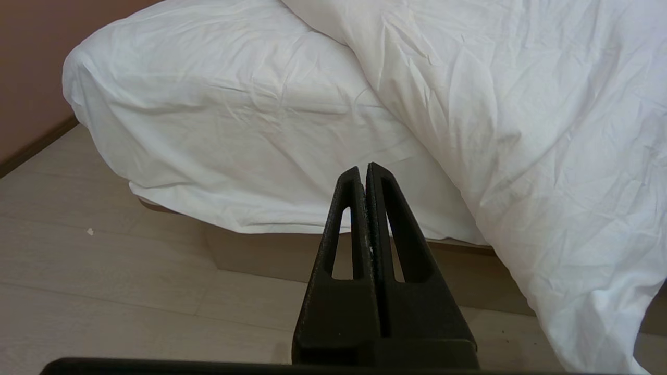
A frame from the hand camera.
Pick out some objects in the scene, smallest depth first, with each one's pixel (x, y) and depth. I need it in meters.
1. bed: [535, 133], 0.347 m
2. white duvet: [548, 120], 0.348 m
3. white bed sheet: [238, 116], 0.509 m

